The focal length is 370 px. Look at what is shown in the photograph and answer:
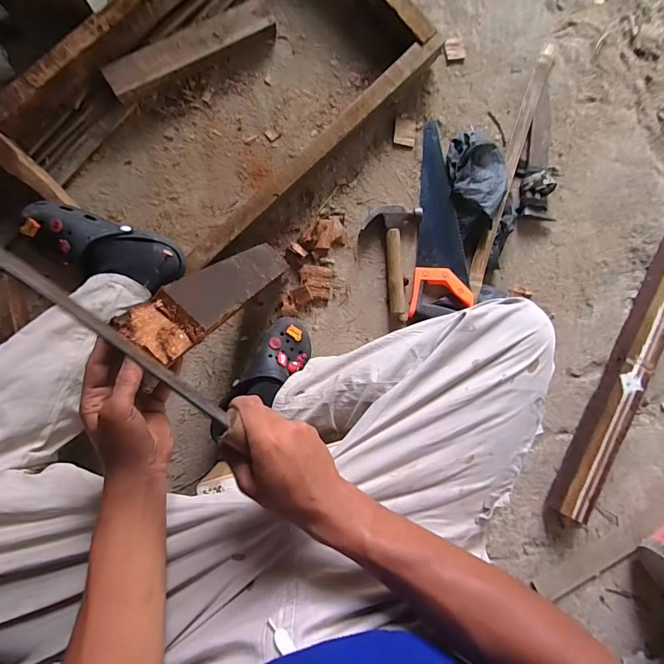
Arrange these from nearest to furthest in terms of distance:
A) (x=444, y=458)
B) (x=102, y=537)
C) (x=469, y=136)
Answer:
(x=102, y=537)
(x=444, y=458)
(x=469, y=136)

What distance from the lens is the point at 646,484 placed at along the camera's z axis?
758 millimetres

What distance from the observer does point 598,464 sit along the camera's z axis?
0.705 metres

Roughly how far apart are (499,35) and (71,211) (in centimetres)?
90.6

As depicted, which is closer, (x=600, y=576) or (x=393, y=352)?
(x=393, y=352)

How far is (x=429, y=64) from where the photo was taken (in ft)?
2.506

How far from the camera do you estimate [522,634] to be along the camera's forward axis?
0.955 ft

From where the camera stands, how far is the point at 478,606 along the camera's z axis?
0.301 m

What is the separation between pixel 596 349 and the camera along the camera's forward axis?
761 millimetres

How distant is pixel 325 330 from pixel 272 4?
68.6 centimetres

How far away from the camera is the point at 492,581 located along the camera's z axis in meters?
0.318

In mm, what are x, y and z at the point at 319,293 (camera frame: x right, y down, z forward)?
(-24, -78, 742)

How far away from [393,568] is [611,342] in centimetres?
70.7

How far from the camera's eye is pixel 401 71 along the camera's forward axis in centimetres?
70.6

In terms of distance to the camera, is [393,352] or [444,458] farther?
[393,352]

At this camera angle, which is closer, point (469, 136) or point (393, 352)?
point (393, 352)

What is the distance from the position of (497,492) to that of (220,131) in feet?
2.616

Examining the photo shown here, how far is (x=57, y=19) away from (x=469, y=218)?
0.973 meters

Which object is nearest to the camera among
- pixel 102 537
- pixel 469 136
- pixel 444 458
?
pixel 102 537

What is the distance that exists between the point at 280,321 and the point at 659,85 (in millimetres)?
984

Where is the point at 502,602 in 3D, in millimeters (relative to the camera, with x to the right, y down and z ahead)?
(141, 225, 306)

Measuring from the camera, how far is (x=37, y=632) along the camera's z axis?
0.364m

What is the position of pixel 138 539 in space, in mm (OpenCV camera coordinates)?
(-175, 188, 334)
